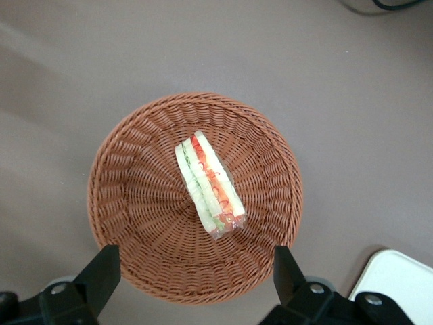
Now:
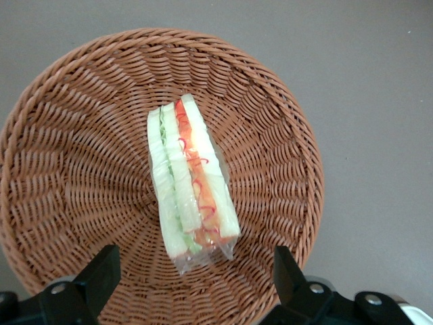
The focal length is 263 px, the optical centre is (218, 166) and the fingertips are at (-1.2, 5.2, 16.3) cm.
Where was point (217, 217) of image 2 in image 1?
[230, 205]
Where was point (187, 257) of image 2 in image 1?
[217, 230]
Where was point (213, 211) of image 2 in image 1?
[227, 202]
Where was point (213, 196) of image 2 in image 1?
[226, 194]
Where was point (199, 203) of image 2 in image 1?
[219, 199]
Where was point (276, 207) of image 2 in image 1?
[273, 195]
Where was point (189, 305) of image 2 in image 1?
[225, 272]
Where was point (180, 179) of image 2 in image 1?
[205, 188]
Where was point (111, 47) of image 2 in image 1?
[145, 113]
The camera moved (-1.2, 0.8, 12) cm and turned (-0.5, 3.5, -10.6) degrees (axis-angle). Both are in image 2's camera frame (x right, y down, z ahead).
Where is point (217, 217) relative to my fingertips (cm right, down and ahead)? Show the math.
Match in image 1: (230, 205)
Lens distortion: small
With the camera's turn undone = (230, 205) rotated by (0.5, -3.5, 10.6) degrees = (207, 203)
Parallax in y = 203 − 217 = -14 px
Pixels from centre = 203 − 166 = 37 px
Depth = (focal length × move down − pixels from centre × move ahead) / parallax = (263 × 0.8 − 37 × 12) / (-14) = (210.4 − 444) / (-14) = -233.6 / (-14) = 16.7 cm
Right of the camera = (x − centre x) × depth / focal length = (217 − 218) × 16.7 / 263 = -0.1 cm
Down from the camera = (y − centre y) × depth / focal length = (217 − 166) × 16.7 / 263 = 3.2 cm
Offset = (right, down, depth) − fingertips = (-0.1, 3.2, 16.7) − (-1.2, 5.2, 16.3) = (1.1, -2.0, 0.4) cm
Between the fingers? no
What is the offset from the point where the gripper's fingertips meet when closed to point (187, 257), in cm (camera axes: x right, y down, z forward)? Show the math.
Match in image 1: (217, 230)
Lens distortion: small
With the camera's turn undone = (217, 230) rotated by (0.5, -3.5, 10.6) degrees = (189, 225)
Parallax in y = 225 − 257 = -32 px
Pixels from centre = 225 − 166 = 59 px
Depth = (focal length × move down − pixels from centre × move ahead) / parallax = (263 × 0.8 − 59 × 12) / (-32) = (210.4 − 708) / (-32) = -497.6 / (-32) = 15.6 cm
Right of the camera = (x − centre x) × depth / focal length = (187 − 218) × 15.6 / 263 = -1.8 cm
Down from the camera = (y − centre y) × depth / focal length = (257 − 166) × 15.6 / 263 = 5.4 cm
Offset = (right, down, depth) − fingertips = (-1.8, 5.4, 15.6) − (-1.2, 5.2, 16.3) = (-0.6, 0.2, -0.7) cm
Between the fingers? yes
